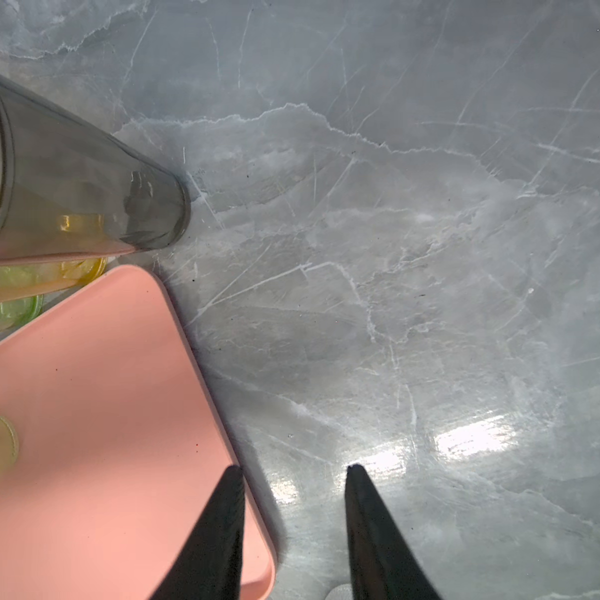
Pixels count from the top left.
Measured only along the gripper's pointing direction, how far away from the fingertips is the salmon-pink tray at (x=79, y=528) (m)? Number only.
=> 0.127
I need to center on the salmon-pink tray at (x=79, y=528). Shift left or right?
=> left
